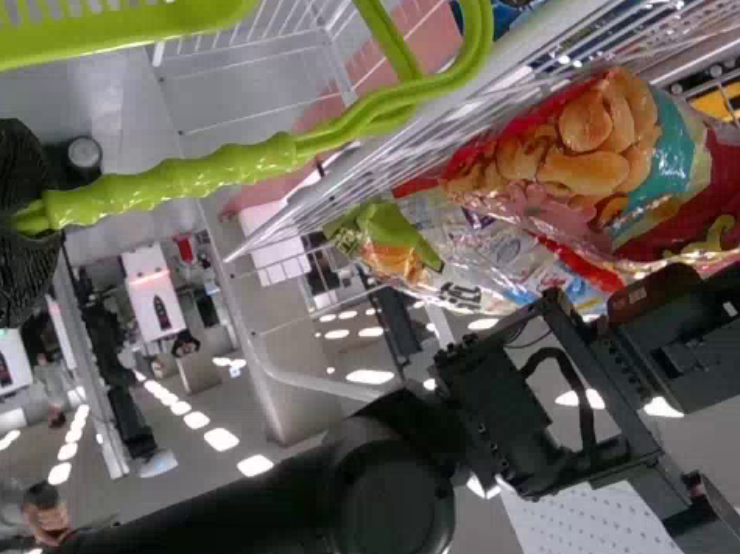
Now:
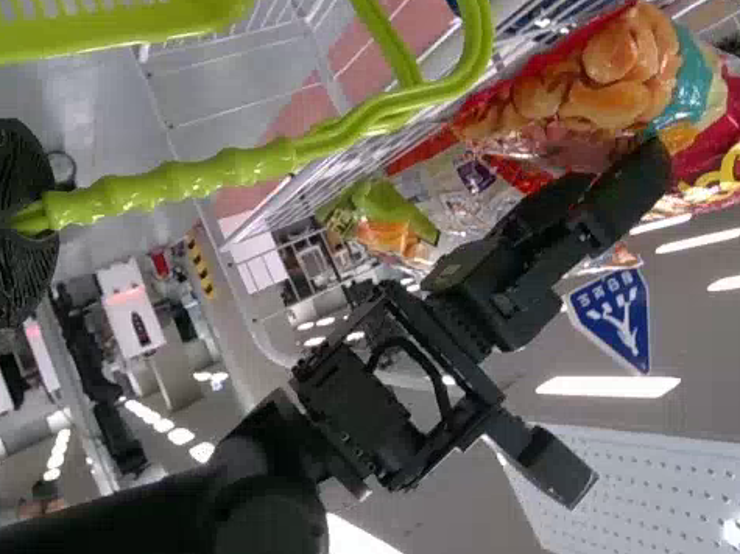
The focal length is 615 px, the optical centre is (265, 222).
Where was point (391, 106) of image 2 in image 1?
moved
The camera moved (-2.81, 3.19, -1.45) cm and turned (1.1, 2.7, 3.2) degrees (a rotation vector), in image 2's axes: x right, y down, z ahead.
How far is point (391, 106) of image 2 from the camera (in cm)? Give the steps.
Same point in image 1: it moved, so can't triangulate
Depth ≈ 19.7 cm
